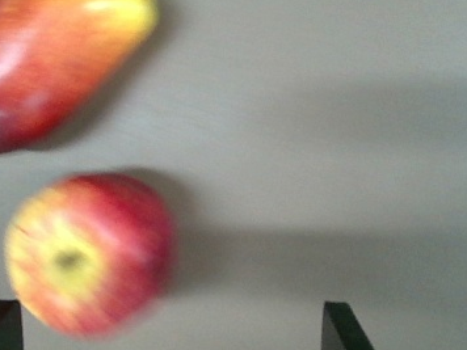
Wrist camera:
Planning a pinch grasp on the red-and-yellow apple at 89,248: how wide is it (cm)?
7.1cm
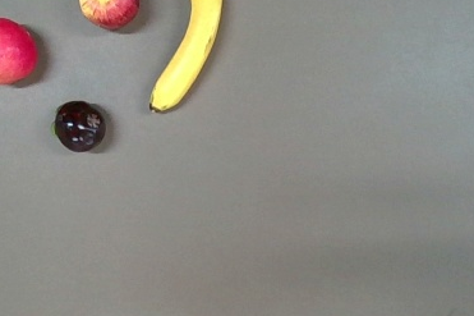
Planning a pinch grasp on the dark plum at 77,122: how wide is it (cm)?
5.9cm
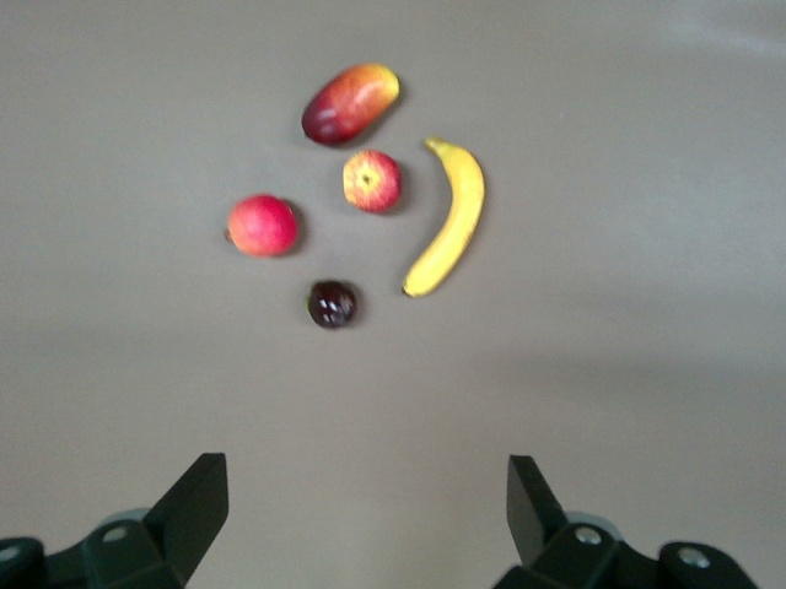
Planning a pinch grasp on the plain pinkish-red fruit at 260,223: how wide is it (cm)?
8.0cm
